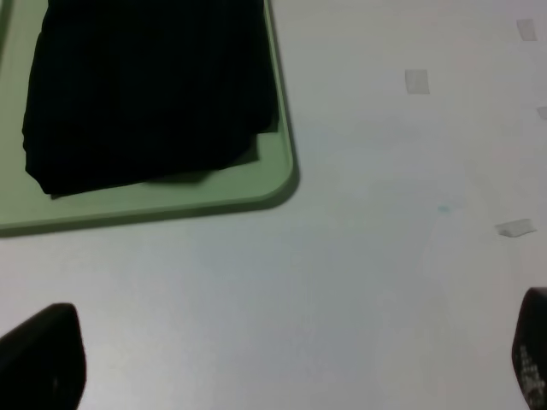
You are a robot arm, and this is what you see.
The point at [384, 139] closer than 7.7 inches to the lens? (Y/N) N
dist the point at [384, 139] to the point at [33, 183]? 11.5 inches
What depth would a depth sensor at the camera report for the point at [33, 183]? 16.9 inches
